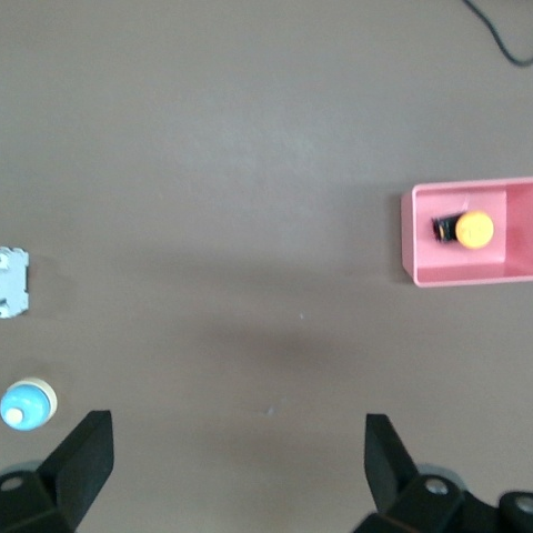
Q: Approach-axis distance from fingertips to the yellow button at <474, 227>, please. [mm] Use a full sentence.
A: In the gripper's forward direction, the gap from the tips to the yellow button at <474, 227> measures 289 mm.
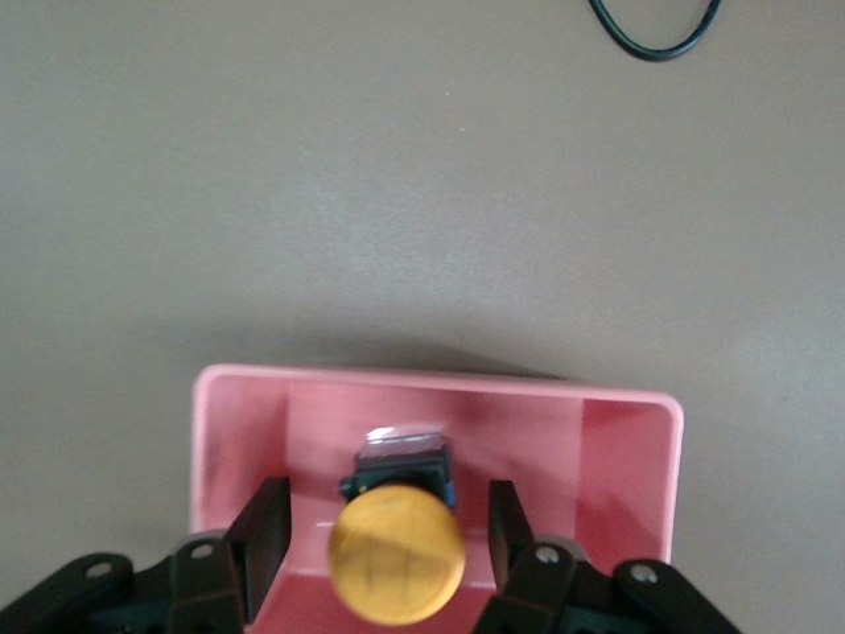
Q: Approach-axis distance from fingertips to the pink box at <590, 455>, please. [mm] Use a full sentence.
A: In the gripper's forward direction, the gap from the tips to the pink box at <590, 455> measures 45 mm.
